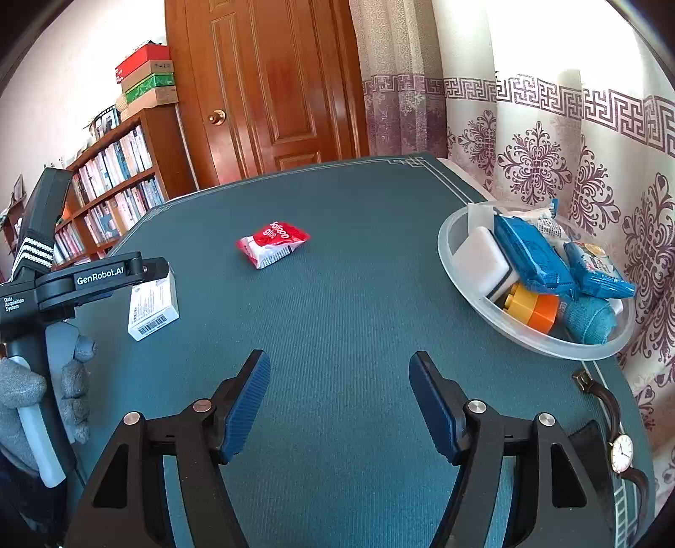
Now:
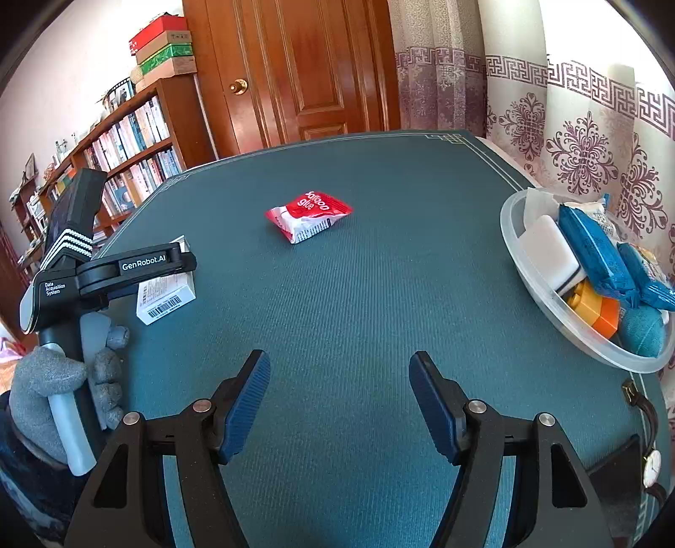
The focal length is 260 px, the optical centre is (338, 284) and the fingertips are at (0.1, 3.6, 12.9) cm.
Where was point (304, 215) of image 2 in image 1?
[268, 243]
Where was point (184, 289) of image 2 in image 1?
[169, 309]
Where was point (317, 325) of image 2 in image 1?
[283, 338]
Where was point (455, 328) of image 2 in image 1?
[393, 332]
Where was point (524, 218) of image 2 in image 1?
[468, 231]
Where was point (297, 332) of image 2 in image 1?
[264, 343]
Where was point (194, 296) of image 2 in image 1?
[178, 316]
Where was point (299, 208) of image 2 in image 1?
[264, 237]
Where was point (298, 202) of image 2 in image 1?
[264, 232]
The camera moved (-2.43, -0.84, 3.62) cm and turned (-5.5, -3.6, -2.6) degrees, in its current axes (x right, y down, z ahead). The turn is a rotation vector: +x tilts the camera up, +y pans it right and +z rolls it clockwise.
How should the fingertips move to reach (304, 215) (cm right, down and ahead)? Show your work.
In image 1: (268, 243)
Lens distortion: too large to triangulate
Estimated depth ≈ 23.6 cm
Right of the camera ≈ -3.1 cm
Down from the camera ≈ -6.5 cm
Offset = (right, down, depth) − fingertips = (-3.1, -6.5, 23.6) − (0.1, 3.6, 12.9) = (-3.2, -10.1, 10.7) cm
Between the fingers? no
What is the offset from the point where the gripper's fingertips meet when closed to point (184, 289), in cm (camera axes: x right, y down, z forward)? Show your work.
In image 1: (169, 309)
Lens distortion: too large to triangulate
Estimated depth ≈ 20.5 cm
Right of the camera ≈ -13.9 cm
Down from the camera ≈ 0.4 cm
Offset = (right, down, depth) − fingertips = (-13.9, 0.4, 20.5) − (0.1, 3.6, 12.9) = (-14.0, -3.2, 7.6) cm
Between the fingers? no
